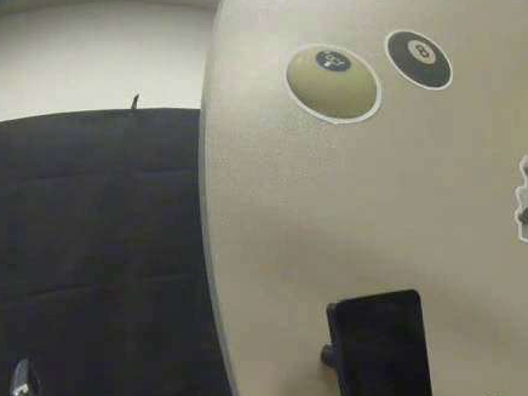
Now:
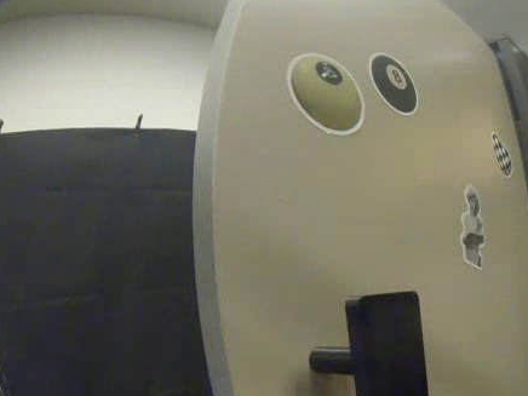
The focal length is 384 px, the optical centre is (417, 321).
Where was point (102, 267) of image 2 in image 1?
[104, 255]
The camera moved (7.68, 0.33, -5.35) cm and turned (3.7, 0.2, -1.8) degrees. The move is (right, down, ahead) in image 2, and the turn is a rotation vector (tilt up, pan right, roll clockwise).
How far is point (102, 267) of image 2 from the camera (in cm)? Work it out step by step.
Match in image 1: (104, 255)
Lens distortion: too large to triangulate
Depth by eye ≈ 76.3 cm
